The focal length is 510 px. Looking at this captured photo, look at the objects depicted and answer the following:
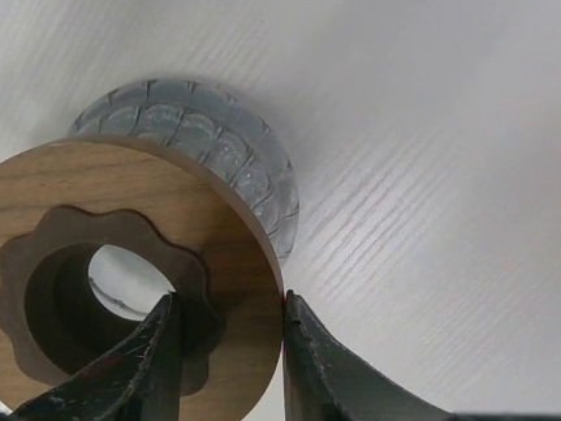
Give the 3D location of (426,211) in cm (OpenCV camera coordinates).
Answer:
(6.7, 0.1, 23.9)

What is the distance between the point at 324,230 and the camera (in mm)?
243

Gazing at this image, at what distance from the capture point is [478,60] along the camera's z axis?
0.220m

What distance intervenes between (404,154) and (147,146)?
0.134 meters

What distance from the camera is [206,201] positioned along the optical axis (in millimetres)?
130

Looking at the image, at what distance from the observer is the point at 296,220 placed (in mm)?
236

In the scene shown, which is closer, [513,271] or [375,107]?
[375,107]

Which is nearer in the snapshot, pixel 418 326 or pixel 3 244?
pixel 3 244

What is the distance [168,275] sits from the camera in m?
0.136

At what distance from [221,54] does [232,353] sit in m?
0.134

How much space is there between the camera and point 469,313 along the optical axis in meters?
0.253

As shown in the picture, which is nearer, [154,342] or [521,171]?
[154,342]

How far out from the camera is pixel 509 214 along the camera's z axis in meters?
0.238

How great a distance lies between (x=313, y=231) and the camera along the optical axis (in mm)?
244

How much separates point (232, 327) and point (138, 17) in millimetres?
147

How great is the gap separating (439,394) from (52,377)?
19.9 cm

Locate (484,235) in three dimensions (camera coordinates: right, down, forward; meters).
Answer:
(0.095, 0.012, 0.242)

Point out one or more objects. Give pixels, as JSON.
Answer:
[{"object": "grey translucent handled cup", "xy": [218, 127]}]
